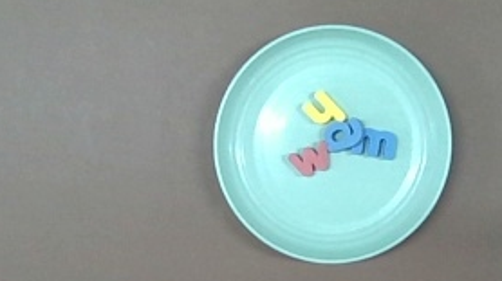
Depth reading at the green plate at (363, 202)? approximately 61.1 centimetres
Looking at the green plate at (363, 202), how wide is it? approximately 19.9 centimetres
